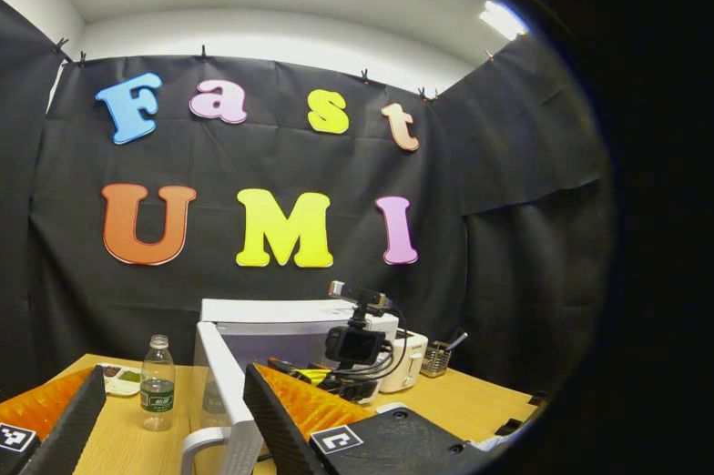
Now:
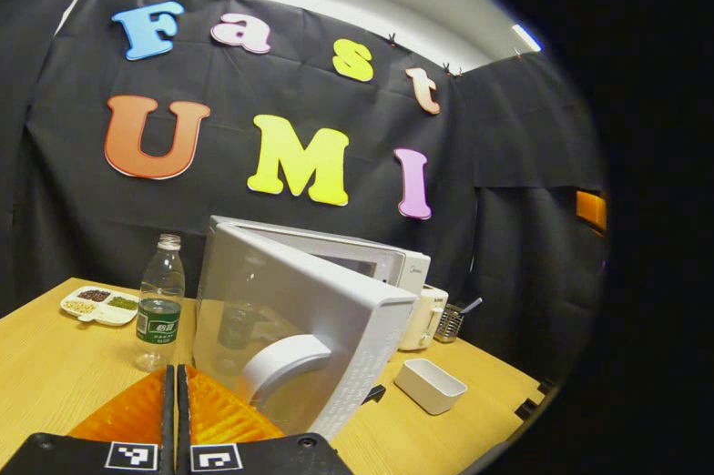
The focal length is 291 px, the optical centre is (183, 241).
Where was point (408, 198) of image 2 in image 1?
[393, 246]
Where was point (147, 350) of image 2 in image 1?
[152, 416]
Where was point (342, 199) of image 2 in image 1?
[328, 261]
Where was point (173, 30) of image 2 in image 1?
[154, 107]
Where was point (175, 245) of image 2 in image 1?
[163, 344]
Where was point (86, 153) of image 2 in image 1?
[88, 242]
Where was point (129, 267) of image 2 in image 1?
[136, 344]
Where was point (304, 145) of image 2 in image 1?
[287, 214]
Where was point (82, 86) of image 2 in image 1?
[76, 175]
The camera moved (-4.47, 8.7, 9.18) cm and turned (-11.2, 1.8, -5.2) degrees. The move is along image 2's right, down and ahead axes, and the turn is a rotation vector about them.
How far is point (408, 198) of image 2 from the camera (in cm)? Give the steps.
In image 1: (393, 246)
Lens distortion: too large to triangulate
Estimated depth ≈ 78.3 cm
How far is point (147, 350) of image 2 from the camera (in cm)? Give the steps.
In image 1: (152, 416)
Lens distortion: too large to triangulate
Estimated depth ≈ 36.6 cm
